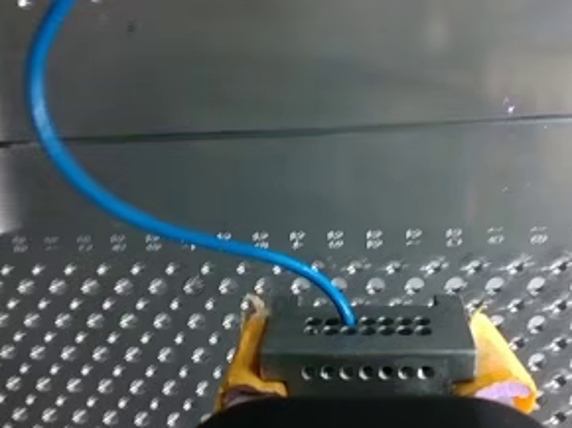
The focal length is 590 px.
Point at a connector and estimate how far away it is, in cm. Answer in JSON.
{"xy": [367, 342], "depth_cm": 11.8}
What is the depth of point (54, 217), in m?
0.325
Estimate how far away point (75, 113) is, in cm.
30.9
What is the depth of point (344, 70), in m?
0.282
